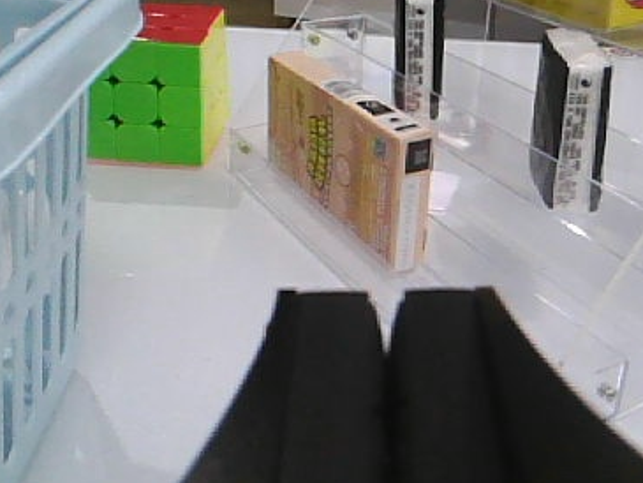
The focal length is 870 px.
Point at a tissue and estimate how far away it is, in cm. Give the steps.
Position in the image: (573, 124)
Opposite edges: (562, 208), (578, 32)
Apparent span = √((578 - 562)² + (208 - 32)²) = 177 px
Actual span ≈ 8.3 cm
Depth = focal length × actual span / apparent span = 870 × 8.3 / 177 = 40.8 cm
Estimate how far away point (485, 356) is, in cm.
9.8
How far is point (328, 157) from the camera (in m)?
0.527
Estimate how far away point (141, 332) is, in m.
0.438
